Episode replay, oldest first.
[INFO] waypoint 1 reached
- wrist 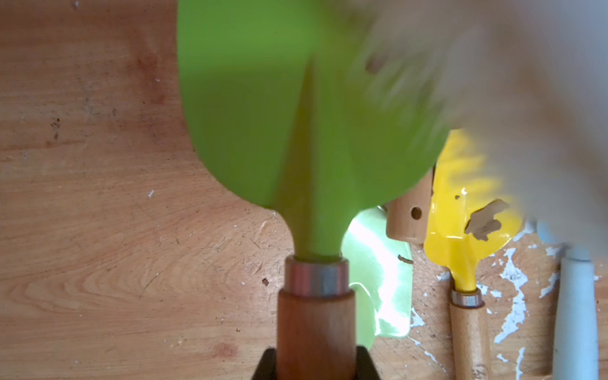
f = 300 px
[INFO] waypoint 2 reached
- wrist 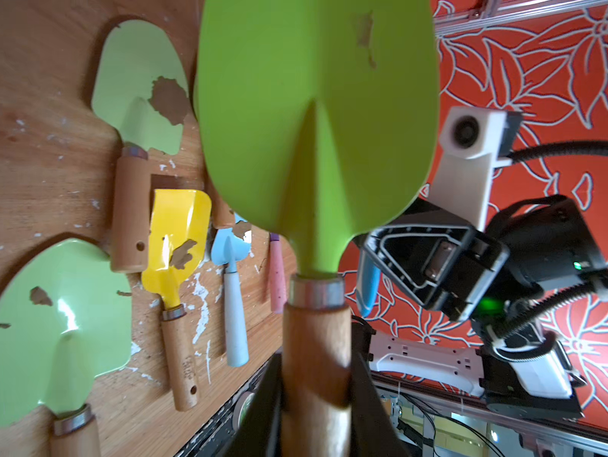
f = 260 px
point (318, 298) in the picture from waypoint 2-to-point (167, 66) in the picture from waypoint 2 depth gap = 0.159 meters.
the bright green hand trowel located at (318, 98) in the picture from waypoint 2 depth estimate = 0.078 meters.
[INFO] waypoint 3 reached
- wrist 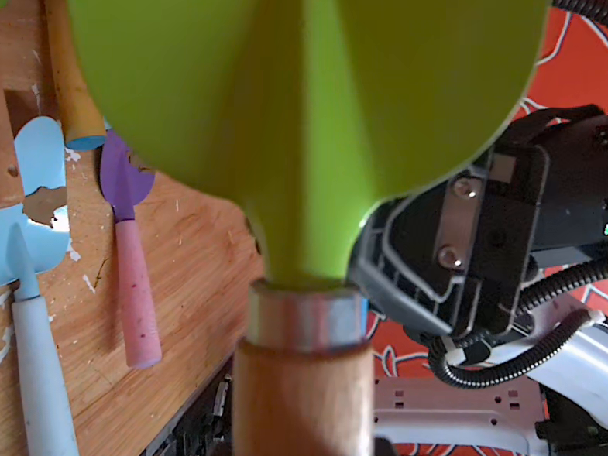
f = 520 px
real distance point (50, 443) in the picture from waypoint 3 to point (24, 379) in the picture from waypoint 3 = 0.037 meters.
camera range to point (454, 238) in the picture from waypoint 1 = 0.199 meters.
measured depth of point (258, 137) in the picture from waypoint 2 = 0.079 meters.
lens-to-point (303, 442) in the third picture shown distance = 0.075 meters.
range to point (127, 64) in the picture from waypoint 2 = 0.202 meters.
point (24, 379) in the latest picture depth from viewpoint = 0.302 meters.
